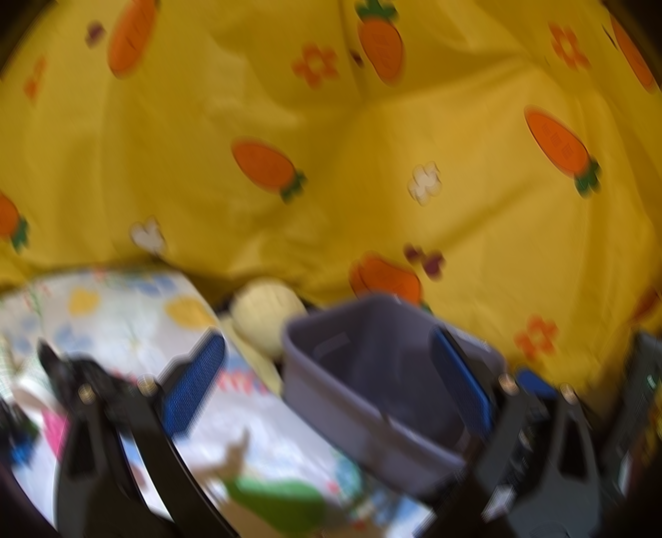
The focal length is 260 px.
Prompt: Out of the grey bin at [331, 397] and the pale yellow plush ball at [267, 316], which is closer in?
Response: the grey bin

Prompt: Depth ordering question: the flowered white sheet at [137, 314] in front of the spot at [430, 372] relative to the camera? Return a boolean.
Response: true

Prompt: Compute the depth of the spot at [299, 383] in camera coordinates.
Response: ~217 mm

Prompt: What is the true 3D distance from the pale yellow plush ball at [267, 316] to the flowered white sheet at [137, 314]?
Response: ~203 mm

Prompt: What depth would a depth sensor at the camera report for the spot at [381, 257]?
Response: ~473 mm

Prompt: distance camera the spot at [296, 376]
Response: ~219 mm

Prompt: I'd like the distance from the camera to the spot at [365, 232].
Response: ~503 mm

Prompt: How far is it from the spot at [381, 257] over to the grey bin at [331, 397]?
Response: ~324 mm

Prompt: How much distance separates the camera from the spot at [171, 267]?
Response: ~383 mm

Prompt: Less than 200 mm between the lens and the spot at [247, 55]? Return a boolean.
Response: false

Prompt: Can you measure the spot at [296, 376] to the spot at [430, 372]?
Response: ~236 mm

